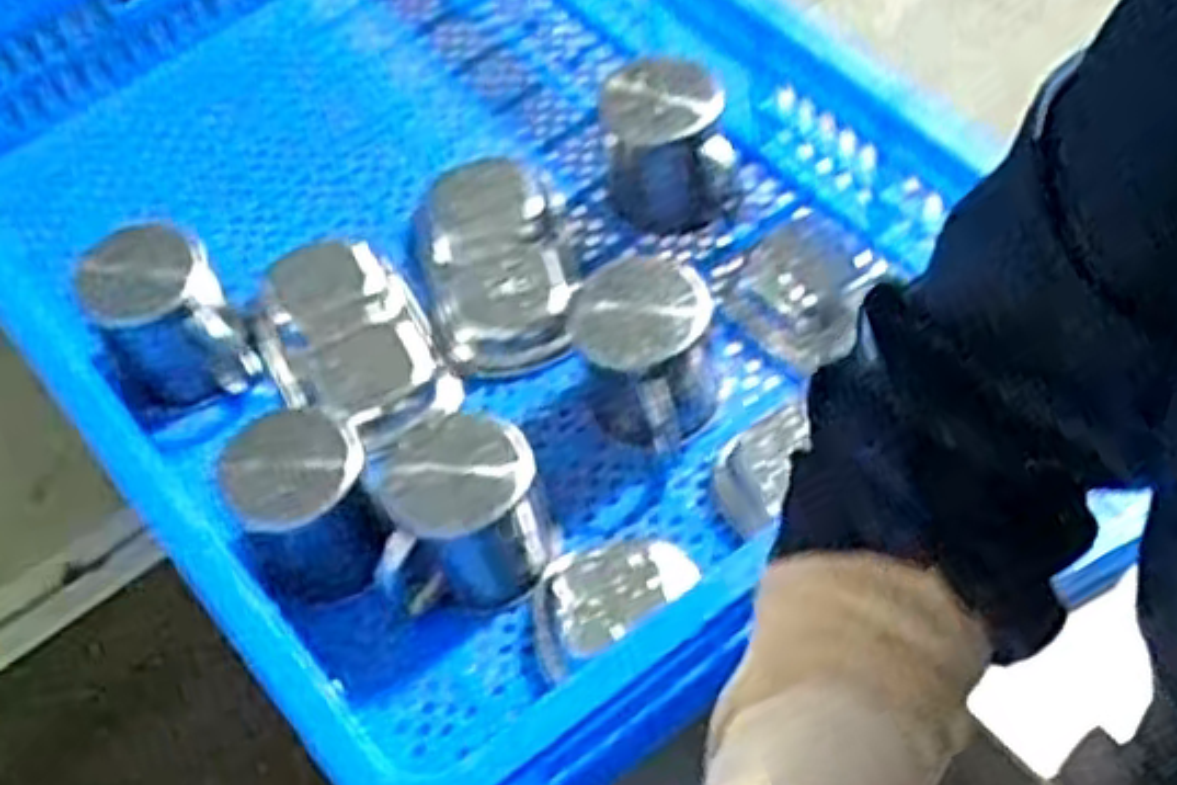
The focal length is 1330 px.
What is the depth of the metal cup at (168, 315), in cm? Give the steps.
Opposite edges: (117, 228), (210, 401)
True size ≈ 10.3 cm
Size in pixels = √((210 − 117)² + (401 − 228)²) = 196 px
Depth = focal length × true size ÷ size in pixels = 1330 × 10.3 ÷ 196 = 69.9 cm
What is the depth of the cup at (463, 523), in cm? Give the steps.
Opposite edges: (469, 410), (469, 608)
True size ≈ 9.2 cm
Size in pixels = 608 − 410 = 198 px
Depth = focal length × true size ÷ size in pixels = 1330 × 9.2 ÷ 198 = 61.8 cm
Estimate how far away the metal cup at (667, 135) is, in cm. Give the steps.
Opposite edges: (664, 55), (664, 236)
True size ≈ 9.9 cm
Size in pixels = 236 − 55 = 181 px
Depth = focal length × true size ÷ size in pixels = 1330 × 9.9 ÷ 181 = 72.7 cm
